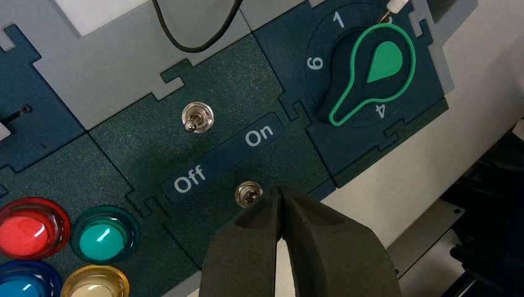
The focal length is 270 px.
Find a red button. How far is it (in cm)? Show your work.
Position in the image: (35, 225)
Opposite edges: (35, 197), (35, 259)
Size in the image = 259 - 197 = 62 px
Real size ~ 3.4 cm
Depth = focal length * real size / size in the image = 270 * 3.4 / 62 = 14.8 cm
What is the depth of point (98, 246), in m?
0.15
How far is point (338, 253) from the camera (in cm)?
7.2
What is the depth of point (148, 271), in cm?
17.0
